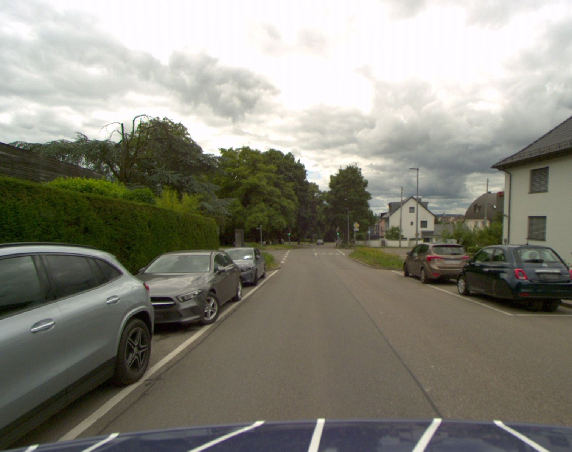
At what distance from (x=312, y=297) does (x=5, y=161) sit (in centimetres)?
1097

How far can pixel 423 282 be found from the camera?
12.4 meters

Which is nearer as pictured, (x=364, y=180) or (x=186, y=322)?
(x=186, y=322)

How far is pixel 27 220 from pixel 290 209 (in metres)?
46.1

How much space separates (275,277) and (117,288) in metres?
12.7

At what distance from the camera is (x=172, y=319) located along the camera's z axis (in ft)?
19.6

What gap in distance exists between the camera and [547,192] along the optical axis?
17985mm

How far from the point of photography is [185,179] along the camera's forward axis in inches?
1014

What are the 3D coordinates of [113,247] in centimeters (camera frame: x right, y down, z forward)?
(-454, 60, 978)

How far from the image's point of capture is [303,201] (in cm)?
6171

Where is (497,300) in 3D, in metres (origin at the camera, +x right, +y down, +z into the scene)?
(4.70, 1.65, 7.04)

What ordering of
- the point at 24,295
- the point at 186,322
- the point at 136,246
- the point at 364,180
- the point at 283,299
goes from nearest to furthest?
the point at 24,295 < the point at 186,322 < the point at 283,299 < the point at 136,246 < the point at 364,180

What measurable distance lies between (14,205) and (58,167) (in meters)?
10.1

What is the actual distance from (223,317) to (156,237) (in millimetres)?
5292

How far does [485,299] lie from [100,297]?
9.72 m

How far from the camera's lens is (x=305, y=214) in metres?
61.7

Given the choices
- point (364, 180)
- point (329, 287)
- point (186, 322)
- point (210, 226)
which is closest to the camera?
point (186, 322)

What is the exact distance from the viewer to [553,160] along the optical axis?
17227mm

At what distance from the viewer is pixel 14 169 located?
1293 cm

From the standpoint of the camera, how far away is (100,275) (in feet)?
13.0

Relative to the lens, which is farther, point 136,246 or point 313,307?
point 136,246

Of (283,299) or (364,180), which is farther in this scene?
(364,180)

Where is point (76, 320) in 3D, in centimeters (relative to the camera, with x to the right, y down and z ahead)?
(-185, 86, 328)
